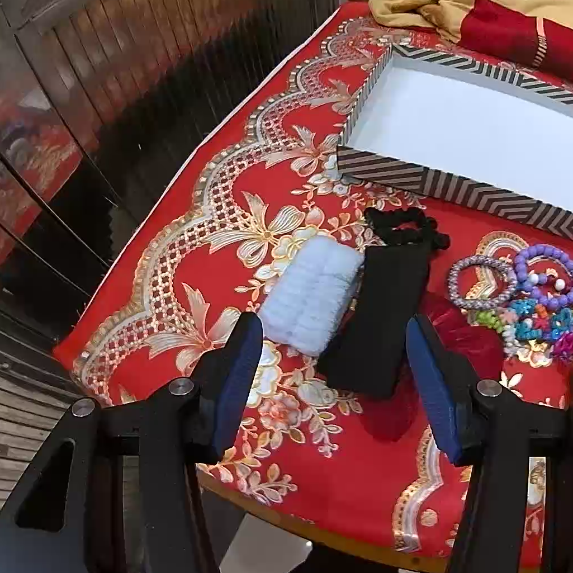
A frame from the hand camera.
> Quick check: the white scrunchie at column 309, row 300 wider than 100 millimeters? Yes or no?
no
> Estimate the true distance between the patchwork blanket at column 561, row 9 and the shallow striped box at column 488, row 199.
approx. 49.2 centimeters
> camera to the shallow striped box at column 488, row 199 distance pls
approx. 27.0 centimeters
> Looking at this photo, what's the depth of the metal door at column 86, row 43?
approx. 24.8 centimeters
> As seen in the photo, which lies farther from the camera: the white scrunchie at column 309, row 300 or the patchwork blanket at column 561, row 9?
the patchwork blanket
